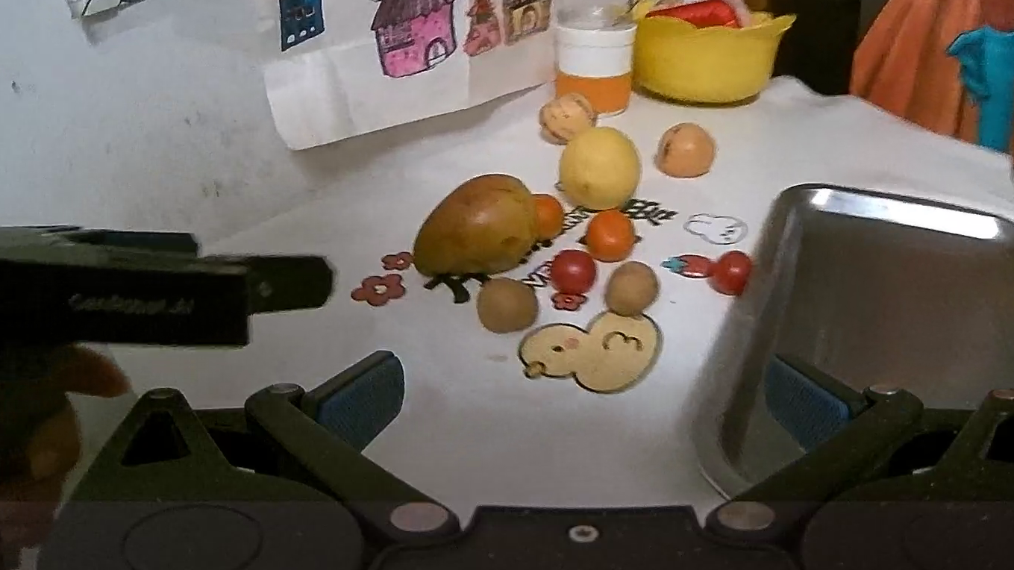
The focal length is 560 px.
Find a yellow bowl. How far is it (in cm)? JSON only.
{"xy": [709, 54], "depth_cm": 55.3}
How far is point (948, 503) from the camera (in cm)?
5.0
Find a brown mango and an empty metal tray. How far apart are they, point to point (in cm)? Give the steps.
Brown mango: pixel (479, 233), depth ~ 29.0 cm
Empty metal tray: pixel (899, 305), depth ~ 27.9 cm
Offset across the image ~ 23.8 cm
Depth offset = 29.0 - 27.9 = 1.1 cm
Straight-line distance = sqrt(offset across the image**2 + depth offset**2) = sqrt(23.8**2 + 1.1**2) = 23.8 cm
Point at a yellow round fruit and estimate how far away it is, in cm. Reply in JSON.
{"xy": [601, 166], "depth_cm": 36.2}
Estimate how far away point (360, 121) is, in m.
0.394
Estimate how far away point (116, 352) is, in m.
0.225
